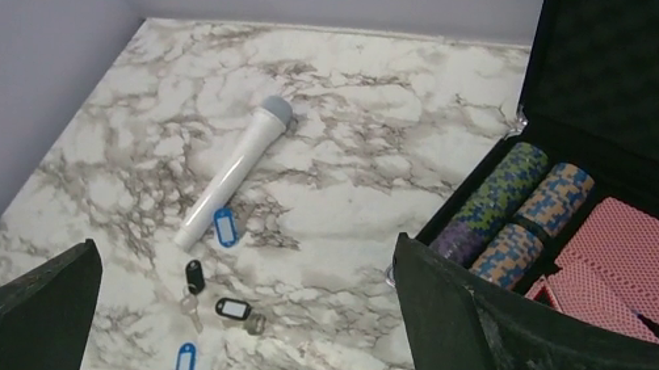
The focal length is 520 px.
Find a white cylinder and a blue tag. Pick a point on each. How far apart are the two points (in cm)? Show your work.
White cylinder: pixel (265, 127), depth ≈ 66.7 cm
Blue tag: pixel (187, 357), depth ≈ 58.1 cm
Difference in the image plane ≈ 28.2 cm
Depth difference = 66.7 - 58.1 = 8.6 cm
Distance = sqrt(difference in the image plane^2 + depth difference^2) = sqrt(28.2^2 + 8.6^2) = 29.5 cm
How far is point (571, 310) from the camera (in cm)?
42.5
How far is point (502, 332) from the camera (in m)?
0.084
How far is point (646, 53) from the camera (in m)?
0.410
